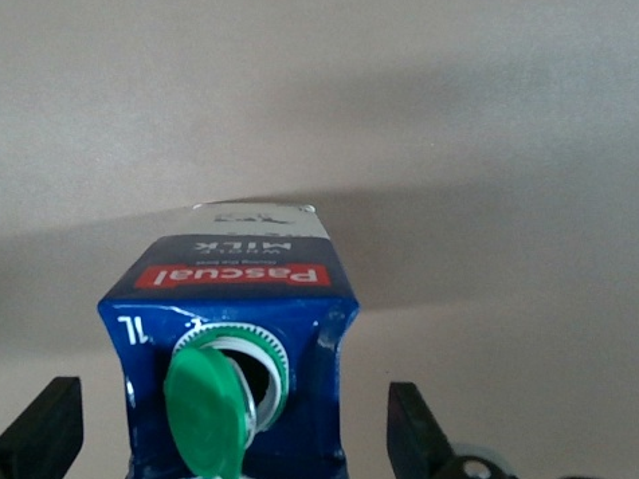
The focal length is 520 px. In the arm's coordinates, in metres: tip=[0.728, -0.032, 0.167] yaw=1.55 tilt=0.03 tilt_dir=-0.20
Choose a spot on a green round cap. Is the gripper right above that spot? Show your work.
Green round cap: at (206, 396)
Going straight down, the gripper lands at: (236, 410)
Error right in the image ≈ -0.003 m
Error up in the image ≈ 0.024 m
Image right, in the arm's axes = (cos(yaw), sin(yaw)) = (cos(1.55), sin(1.55)) = (0.021, 1.000)
Image up, in the arm's axes = (-sin(yaw), cos(yaw)) = (-1.000, 0.021)
Move = error right × image right + error up × image up = -0.003 × (0.021, 1.000) + 0.024 × (-1.000, 0.021) = (-0.024, -0.002) m
Target = tip + move = (0.728, -0.032) + (-0.024, -0.002) = (0.704, -0.034) m
Length of the move = √((-0.024)² + (-0.002)²) = 0.024 m
Lined up (within 0.02 m)? 0.024 ≥ 0.02, so no
